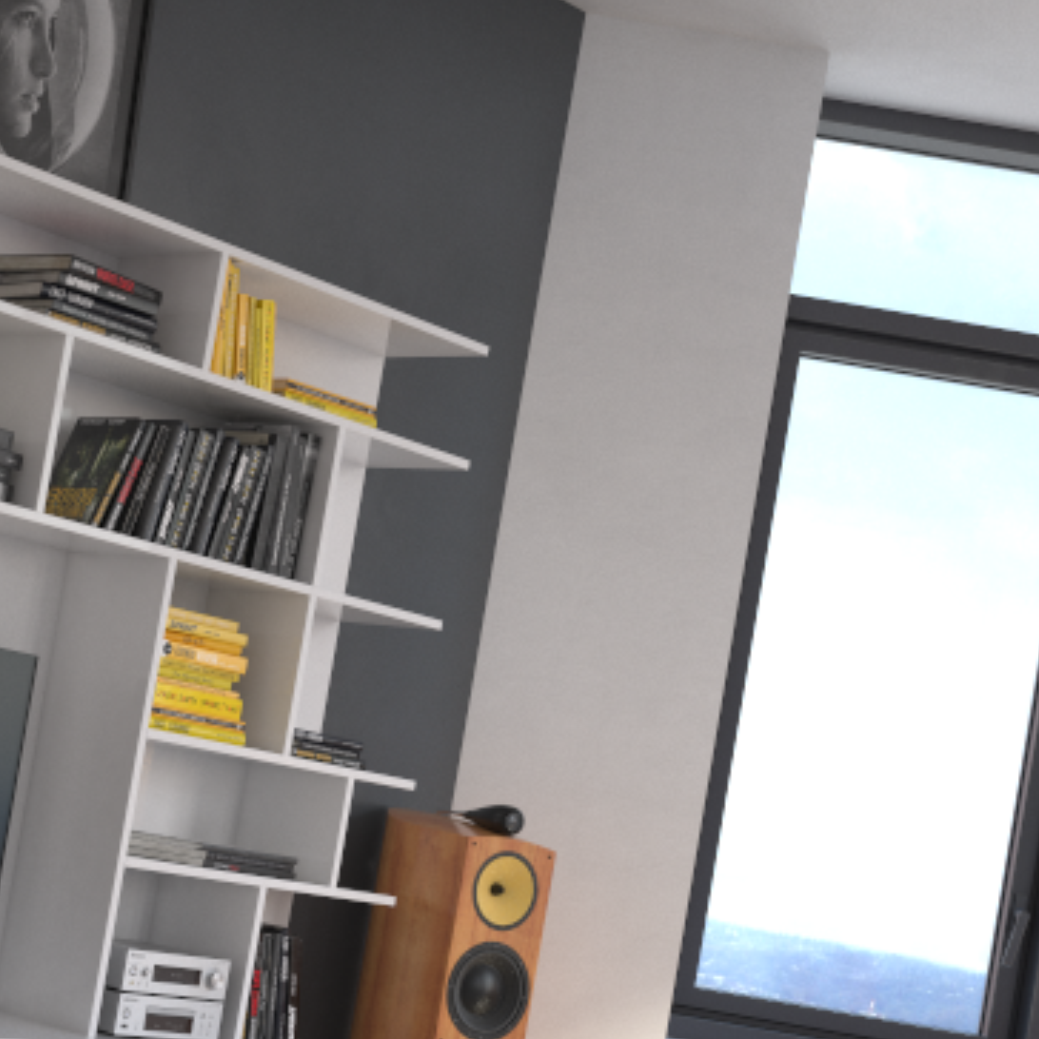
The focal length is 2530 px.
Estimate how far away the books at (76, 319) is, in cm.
484.9
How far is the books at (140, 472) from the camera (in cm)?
492.8
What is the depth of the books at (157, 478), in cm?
494.3
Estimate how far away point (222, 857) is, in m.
5.215
